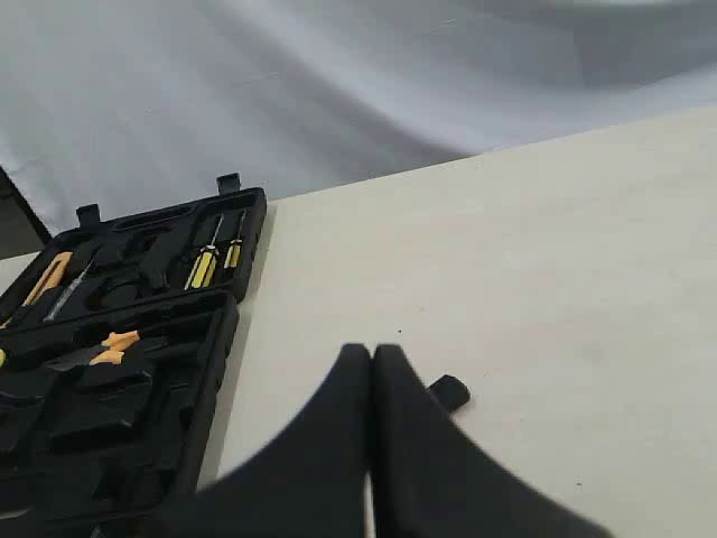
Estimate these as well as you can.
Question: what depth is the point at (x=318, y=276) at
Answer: 0.520 meters from the camera.

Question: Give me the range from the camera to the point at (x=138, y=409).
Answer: Roughly 0.379 meters from the viewpoint.

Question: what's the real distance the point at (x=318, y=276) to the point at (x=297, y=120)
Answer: Somewhere around 0.566 meters.

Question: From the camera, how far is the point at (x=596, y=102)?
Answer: 1.003 meters or so.

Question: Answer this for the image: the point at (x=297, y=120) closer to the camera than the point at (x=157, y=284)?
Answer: no

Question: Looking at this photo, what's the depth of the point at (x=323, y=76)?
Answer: Estimated at 0.968 meters.

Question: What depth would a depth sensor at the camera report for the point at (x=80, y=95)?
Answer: Around 1.001 meters.

